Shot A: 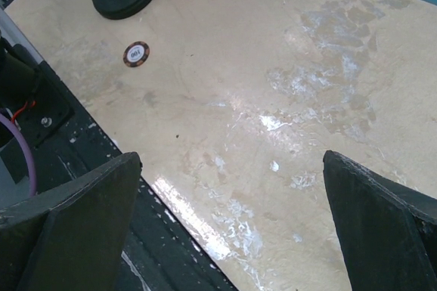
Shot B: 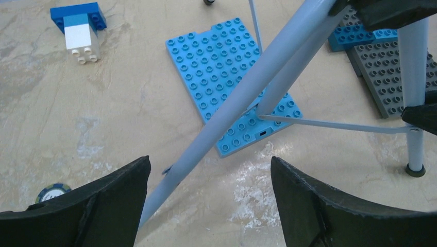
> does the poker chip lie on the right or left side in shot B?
Left
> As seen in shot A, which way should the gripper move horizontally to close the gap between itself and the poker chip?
Left
